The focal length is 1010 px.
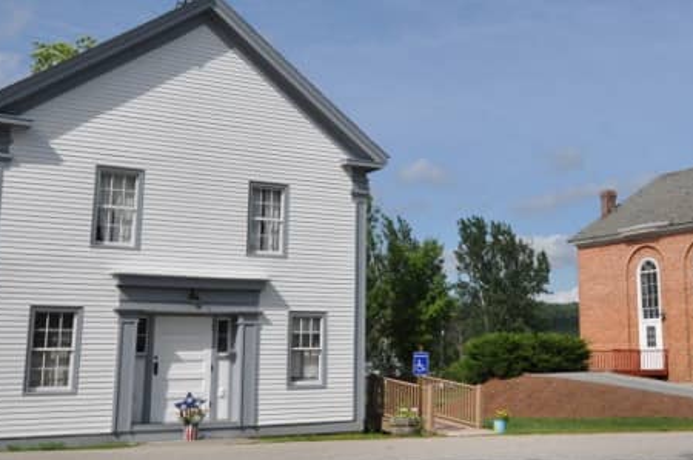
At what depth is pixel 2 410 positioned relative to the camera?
20.7m

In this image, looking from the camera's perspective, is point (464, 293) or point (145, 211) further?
point (464, 293)

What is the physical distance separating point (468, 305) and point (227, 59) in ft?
142

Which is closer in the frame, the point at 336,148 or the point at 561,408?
the point at 336,148

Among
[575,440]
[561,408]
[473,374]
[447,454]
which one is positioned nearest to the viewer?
[447,454]

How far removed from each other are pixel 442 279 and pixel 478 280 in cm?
2270

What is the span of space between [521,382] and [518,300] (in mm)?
28131

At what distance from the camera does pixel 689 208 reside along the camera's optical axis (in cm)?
3732

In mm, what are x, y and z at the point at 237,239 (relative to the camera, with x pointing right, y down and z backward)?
(-2332, 180, -23156)

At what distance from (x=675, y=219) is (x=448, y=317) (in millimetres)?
9689

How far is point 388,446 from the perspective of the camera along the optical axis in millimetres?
19026

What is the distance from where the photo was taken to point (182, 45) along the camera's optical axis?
909 inches

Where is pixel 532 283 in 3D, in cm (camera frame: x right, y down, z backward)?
(1138, 335, -6179)

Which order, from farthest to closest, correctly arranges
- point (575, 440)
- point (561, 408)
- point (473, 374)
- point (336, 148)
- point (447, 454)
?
1. point (473, 374)
2. point (561, 408)
3. point (336, 148)
4. point (575, 440)
5. point (447, 454)

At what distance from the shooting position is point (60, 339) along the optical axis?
21452 mm

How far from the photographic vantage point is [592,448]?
1776cm

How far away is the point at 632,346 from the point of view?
125 ft

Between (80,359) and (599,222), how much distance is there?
2523 centimetres

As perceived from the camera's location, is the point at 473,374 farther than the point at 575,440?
Yes

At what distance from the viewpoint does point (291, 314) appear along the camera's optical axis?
23.5 meters

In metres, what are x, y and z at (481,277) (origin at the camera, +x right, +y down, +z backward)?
(8.32, 2.96, -62.47)

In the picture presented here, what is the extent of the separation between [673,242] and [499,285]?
25196 mm

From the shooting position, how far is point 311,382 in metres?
23.6
